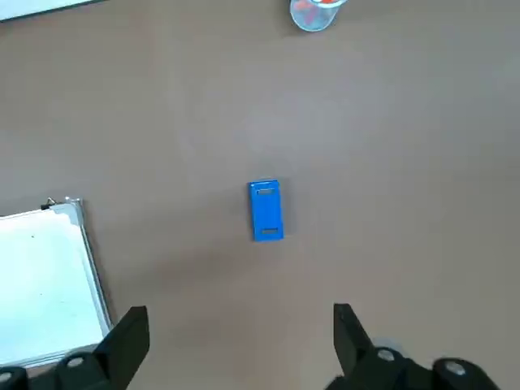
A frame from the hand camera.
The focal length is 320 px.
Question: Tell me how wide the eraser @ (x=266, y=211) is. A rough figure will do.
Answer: About 56 millimetres

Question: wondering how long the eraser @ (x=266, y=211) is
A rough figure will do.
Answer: About 109 millimetres

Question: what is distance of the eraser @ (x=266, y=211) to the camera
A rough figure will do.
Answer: About 555 millimetres

